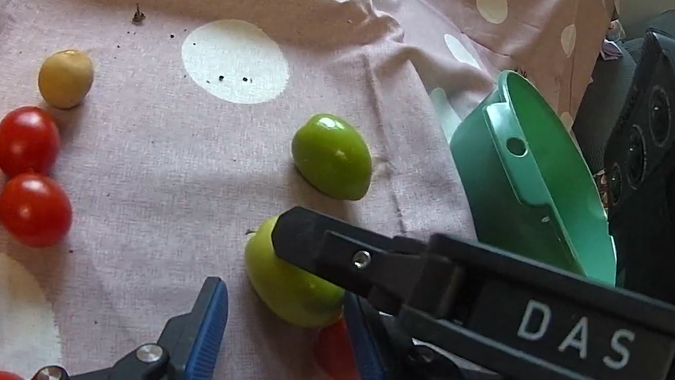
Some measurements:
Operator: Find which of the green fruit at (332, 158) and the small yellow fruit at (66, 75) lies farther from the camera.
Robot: the green fruit
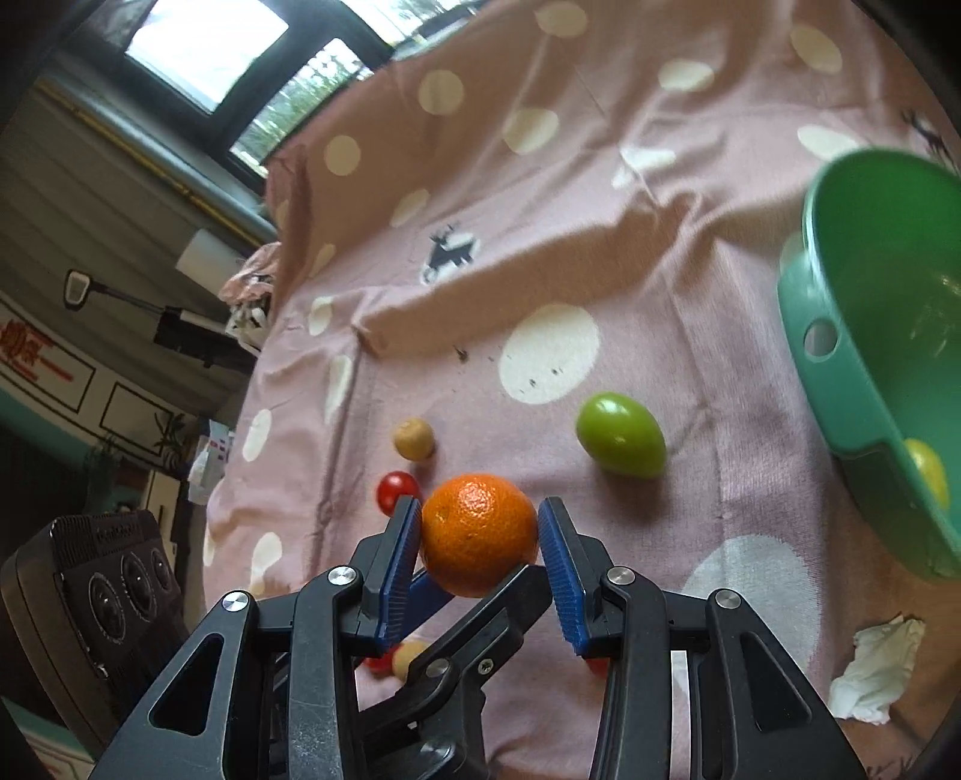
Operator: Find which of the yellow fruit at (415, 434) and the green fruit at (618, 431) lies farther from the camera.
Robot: the yellow fruit
